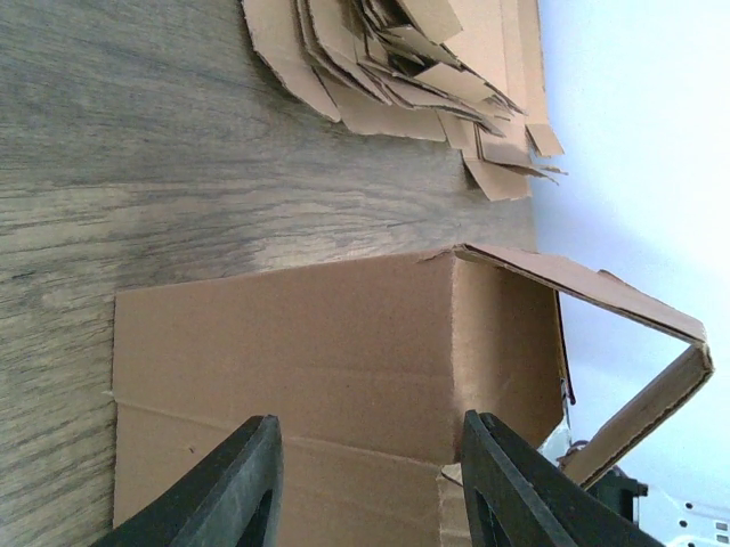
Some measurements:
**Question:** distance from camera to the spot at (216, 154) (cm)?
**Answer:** 26 cm

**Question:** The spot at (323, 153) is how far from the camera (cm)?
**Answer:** 34 cm

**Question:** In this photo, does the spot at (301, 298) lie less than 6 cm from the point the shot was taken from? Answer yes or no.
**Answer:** no

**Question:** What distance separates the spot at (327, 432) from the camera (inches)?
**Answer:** 5 in

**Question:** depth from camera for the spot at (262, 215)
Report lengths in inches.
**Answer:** 11 in

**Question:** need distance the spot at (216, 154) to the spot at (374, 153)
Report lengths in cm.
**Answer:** 16 cm

